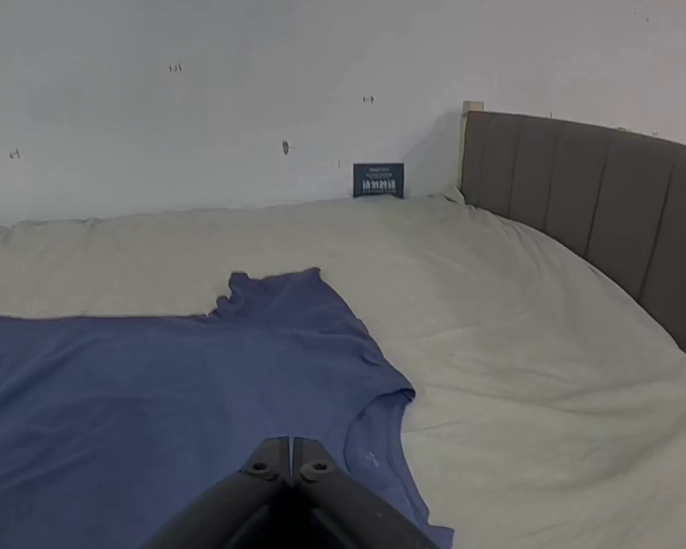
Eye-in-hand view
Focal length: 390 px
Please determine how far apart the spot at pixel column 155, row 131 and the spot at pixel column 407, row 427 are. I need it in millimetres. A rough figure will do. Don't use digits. One thousand one hundred thirty-nine millimetres.
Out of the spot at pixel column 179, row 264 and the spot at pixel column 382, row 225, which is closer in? The spot at pixel column 179, row 264.
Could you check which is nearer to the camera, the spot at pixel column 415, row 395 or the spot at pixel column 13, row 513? The spot at pixel column 13, row 513.
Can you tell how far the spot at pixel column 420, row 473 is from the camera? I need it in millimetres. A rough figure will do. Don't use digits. Three hundred thirty-one millimetres.
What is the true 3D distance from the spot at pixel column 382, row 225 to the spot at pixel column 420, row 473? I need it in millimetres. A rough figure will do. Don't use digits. Seven hundred six millimetres.
